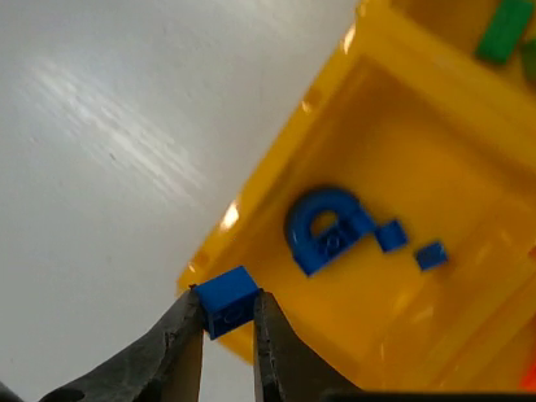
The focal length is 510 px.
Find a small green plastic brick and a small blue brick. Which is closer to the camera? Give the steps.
Small green plastic brick: pixel (514, 13), depth ≈ 24.4 cm
Small blue brick: pixel (226, 296), depth ≈ 13.8 cm
Comparison: 13.8 < 24.4
Closer to the camera: small blue brick
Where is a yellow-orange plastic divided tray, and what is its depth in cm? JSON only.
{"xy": [528, 177], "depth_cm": 21.3}
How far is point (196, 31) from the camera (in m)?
0.294
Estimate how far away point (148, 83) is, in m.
0.307
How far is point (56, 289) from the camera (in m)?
0.351
